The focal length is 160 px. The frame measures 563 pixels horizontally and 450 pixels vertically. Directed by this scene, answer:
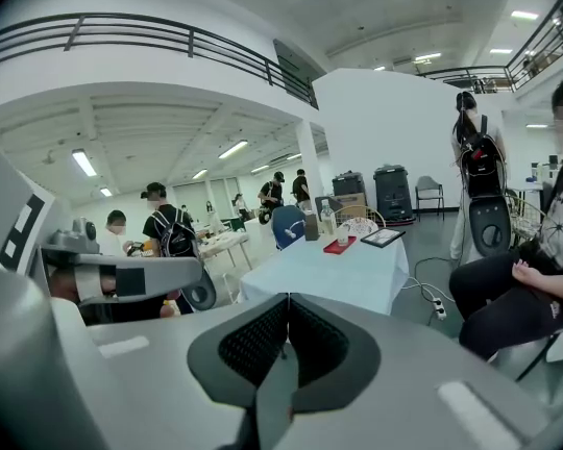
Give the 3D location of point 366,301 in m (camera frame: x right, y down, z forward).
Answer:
(0.244, 0.227, 0.399)

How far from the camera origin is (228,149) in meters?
3.48

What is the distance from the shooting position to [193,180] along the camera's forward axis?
5796mm

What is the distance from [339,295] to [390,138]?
3437mm

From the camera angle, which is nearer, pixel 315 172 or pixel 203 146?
pixel 315 172

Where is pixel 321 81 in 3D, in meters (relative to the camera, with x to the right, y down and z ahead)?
(0.927, -3.490, 2.919)

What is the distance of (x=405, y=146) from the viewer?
234.3 centimetres

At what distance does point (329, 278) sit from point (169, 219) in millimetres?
1451

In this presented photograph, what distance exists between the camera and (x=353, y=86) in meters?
2.52

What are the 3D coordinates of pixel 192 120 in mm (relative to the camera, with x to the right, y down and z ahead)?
(-1584, -1799, 2247)

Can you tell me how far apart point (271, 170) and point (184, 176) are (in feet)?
11.42

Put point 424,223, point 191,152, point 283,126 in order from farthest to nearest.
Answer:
point 283,126, point 191,152, point 424,223

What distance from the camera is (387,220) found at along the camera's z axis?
246.8cm

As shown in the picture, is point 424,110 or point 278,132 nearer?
point 424,110

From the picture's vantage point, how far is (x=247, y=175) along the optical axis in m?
6.18

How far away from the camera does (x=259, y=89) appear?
191.1cm

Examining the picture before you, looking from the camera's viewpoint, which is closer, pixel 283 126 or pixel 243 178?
pixel 283 126

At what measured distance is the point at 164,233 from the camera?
1.24 m

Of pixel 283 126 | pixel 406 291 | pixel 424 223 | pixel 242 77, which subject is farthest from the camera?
pixel 283 126

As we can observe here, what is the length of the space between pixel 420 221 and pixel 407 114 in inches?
82.85

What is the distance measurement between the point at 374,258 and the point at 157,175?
612.5cm

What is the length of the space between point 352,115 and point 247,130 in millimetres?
2423

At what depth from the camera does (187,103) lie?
5.790ft
